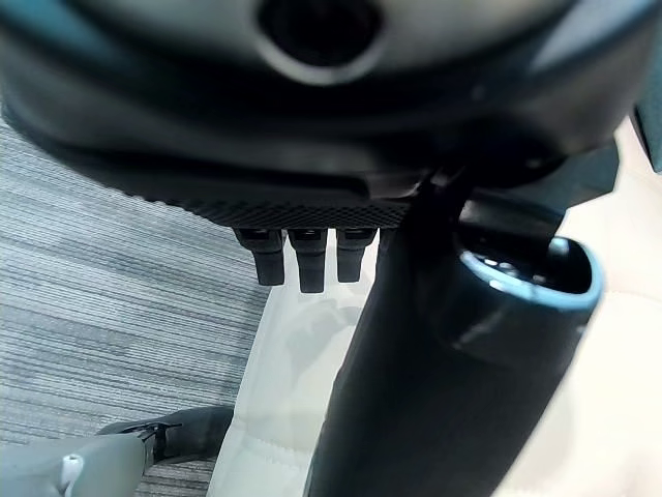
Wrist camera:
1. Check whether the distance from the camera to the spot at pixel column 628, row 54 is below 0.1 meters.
Yes
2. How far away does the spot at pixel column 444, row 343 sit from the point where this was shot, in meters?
0.06
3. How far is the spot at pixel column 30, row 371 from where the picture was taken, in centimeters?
44
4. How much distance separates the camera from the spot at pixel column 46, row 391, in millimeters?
444
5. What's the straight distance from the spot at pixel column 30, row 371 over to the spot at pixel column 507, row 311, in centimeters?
63
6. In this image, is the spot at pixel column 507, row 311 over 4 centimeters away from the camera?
Yes
